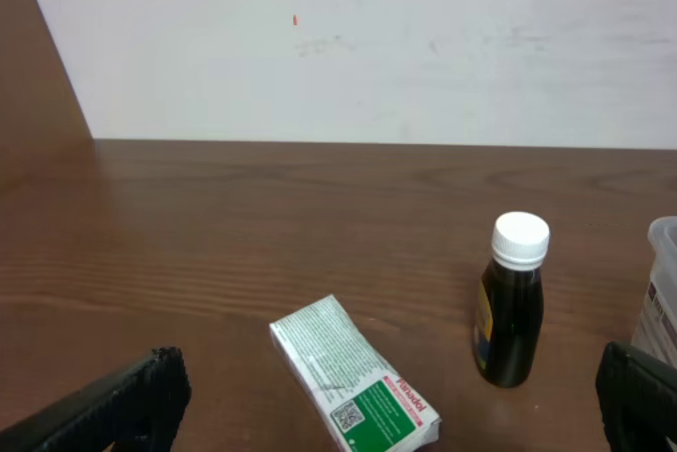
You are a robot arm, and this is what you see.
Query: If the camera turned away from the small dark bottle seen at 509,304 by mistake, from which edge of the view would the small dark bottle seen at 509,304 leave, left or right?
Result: right
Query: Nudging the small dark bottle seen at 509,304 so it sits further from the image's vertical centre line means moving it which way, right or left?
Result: right
